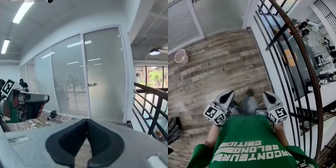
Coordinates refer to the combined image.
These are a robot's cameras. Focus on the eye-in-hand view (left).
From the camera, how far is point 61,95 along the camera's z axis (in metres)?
1.870

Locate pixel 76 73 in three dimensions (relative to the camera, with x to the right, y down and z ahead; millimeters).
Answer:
(-196, -260, 1586)

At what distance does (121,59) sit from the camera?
3.867 feet

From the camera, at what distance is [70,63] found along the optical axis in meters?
1.612

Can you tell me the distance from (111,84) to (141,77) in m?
4.194

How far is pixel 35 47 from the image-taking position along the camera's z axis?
2161 mm

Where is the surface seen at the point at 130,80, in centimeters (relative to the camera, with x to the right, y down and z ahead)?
(93.6, -8.0, 111.5)

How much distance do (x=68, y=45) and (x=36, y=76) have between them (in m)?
1.776

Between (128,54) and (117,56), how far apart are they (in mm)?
229

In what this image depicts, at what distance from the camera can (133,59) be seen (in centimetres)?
307.4

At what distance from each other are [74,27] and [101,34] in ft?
2.546

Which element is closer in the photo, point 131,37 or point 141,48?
point 131,37

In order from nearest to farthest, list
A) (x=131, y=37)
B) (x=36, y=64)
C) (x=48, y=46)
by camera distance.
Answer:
(x=131, y=37) < (x=48, y=46) < (x=36, y=64)

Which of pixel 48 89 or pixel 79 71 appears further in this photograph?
pixel 48 89

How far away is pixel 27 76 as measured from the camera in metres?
2.666

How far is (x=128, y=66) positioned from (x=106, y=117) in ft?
4.324

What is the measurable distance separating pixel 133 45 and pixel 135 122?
406.0cm

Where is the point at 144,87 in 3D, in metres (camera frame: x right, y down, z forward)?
(0.992, 0.044, 0.806)

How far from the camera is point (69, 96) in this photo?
1760 millimetres

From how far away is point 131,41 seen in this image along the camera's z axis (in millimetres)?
1261

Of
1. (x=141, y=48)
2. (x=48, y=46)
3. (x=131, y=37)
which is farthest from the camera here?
(x=141, y=48)

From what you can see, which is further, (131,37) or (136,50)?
(136,50)

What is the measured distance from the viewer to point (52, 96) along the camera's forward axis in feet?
6.686
